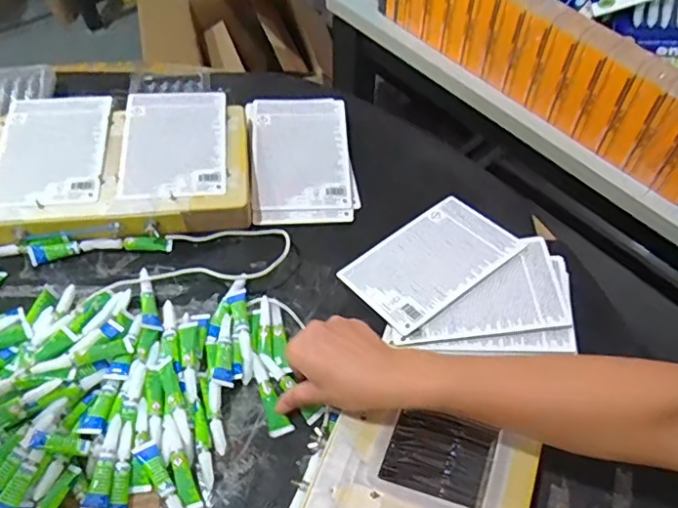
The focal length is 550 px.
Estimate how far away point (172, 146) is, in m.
0.627
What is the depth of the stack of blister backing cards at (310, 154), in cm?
66.3
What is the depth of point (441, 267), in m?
0.579
